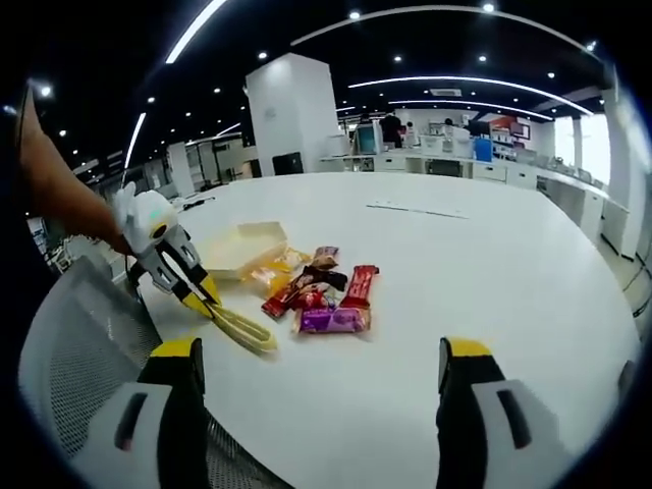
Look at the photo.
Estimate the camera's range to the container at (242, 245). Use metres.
0.458m.
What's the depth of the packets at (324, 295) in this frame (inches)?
10.4in.
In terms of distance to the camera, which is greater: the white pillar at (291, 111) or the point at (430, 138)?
The white pillar at (291, 111).
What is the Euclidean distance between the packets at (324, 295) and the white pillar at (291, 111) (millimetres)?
3186mm.
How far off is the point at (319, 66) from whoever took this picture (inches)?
106.3in.
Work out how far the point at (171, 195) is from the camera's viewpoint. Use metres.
4.769m.
